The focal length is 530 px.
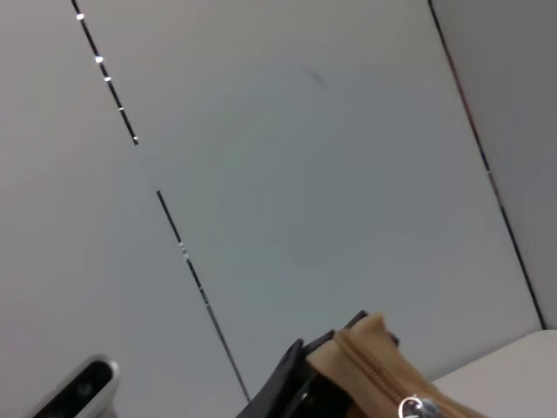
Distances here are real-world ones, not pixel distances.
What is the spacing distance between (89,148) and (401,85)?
1.229 ft

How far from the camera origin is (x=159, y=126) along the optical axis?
599 mm

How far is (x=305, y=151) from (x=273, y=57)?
0.381 ft

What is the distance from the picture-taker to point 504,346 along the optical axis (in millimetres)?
719

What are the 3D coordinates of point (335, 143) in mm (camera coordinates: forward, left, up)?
(641, -62, 82)

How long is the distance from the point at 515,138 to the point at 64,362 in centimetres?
59.1

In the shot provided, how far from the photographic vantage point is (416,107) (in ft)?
2.15

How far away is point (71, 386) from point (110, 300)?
0.24 m

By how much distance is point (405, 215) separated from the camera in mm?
671

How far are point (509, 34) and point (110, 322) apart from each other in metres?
0.55

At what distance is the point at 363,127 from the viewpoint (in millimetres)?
646

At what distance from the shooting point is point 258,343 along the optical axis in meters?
0.66

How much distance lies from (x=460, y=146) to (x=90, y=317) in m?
0.50

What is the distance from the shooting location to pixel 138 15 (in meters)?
0.58

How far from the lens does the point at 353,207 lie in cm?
65.7

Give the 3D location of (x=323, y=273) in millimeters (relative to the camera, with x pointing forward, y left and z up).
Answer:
(661, -49, -80)

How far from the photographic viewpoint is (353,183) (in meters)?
0.65

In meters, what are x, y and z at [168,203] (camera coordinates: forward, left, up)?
(0.614, 0.135, 0.008)

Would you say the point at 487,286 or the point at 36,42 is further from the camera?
the point at 487,286
